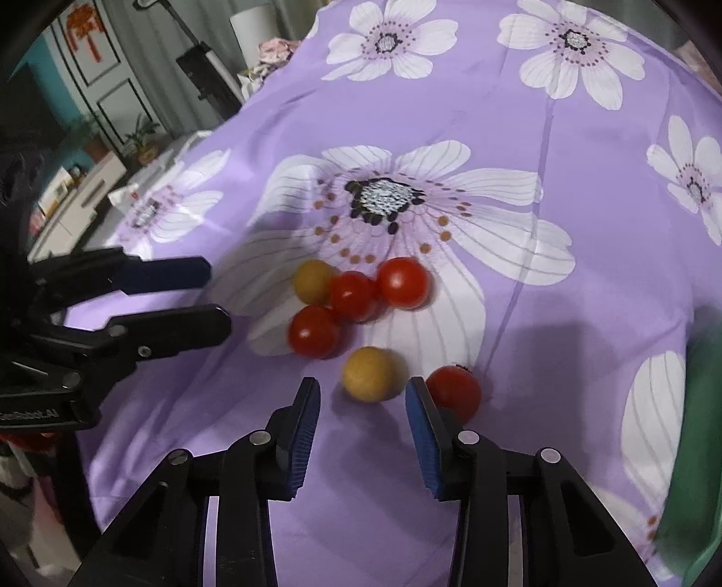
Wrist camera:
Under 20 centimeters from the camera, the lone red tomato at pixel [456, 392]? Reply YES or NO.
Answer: YES
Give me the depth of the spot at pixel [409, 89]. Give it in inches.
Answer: 12.7 inches
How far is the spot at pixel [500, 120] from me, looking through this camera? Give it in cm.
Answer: 25.2 centimeters
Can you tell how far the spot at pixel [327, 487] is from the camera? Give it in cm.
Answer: 11.2 centimeters
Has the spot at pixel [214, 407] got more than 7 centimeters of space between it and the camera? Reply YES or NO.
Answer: YES
